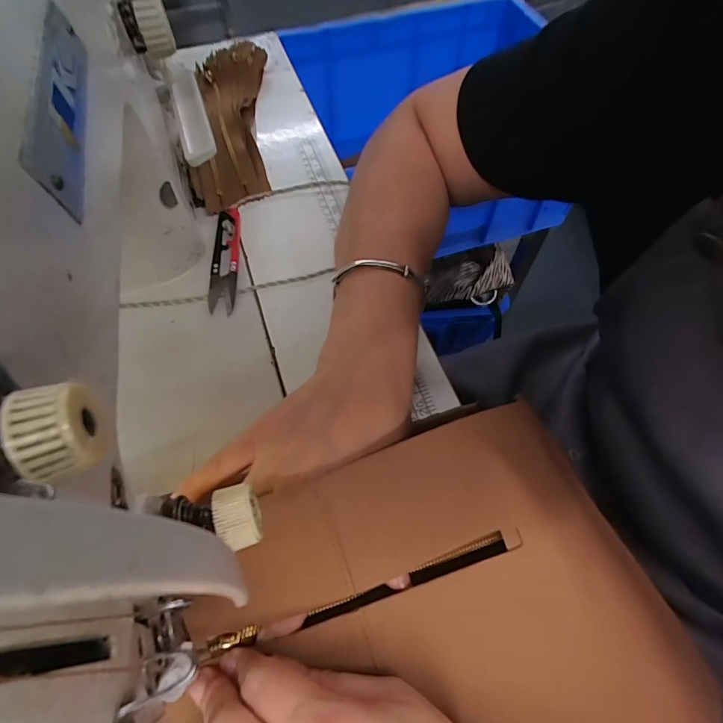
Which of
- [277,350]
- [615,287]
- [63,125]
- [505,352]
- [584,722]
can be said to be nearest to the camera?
[63,125]

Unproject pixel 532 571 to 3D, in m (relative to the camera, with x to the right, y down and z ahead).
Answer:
(0.088, 0.109, 0.226)

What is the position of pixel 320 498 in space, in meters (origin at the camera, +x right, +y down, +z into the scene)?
(-0.020, 0.067, 0.214)

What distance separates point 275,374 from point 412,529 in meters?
0.143

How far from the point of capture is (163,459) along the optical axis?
277mm

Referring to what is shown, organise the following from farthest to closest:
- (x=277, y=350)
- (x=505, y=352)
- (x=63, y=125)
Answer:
(x=505, y=352) > (x=277, y=350) > (x=63, y=125)

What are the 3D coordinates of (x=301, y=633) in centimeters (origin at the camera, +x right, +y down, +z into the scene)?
(-3.1, 13.9, 22.3)

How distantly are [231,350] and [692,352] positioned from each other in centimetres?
28.8

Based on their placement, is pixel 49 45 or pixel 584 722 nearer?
pixel 49 45

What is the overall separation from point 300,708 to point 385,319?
0.189 meters

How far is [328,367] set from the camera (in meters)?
0.246

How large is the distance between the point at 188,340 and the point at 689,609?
43.4 cm

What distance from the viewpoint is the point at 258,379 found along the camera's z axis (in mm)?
307

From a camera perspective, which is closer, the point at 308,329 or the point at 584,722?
the point at 584,722

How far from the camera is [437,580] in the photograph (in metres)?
0.227

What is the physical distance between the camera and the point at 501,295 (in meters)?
0.820

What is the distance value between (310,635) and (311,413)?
0.113 meters

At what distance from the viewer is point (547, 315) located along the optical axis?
1197 mm

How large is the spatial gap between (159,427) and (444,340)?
701mm

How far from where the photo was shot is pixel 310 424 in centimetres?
23.3

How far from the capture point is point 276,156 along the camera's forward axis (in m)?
0.413

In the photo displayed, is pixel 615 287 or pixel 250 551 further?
pixel 615 287

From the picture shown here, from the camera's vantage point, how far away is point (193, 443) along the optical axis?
280 mm
